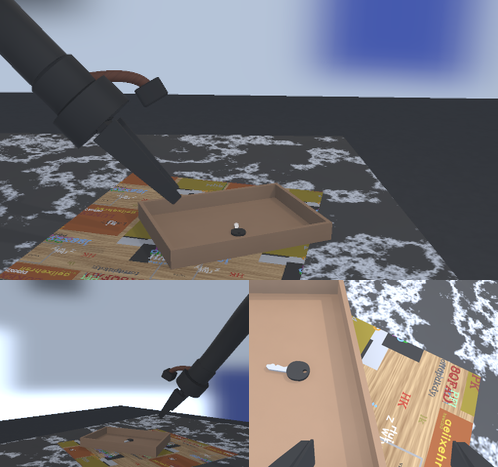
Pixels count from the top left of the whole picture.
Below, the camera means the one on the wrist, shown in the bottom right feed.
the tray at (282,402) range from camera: 196 mm
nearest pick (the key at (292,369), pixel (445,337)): the key at (292,369)
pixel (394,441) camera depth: 198 mm
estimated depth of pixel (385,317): 277 mm
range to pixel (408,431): 205 mm
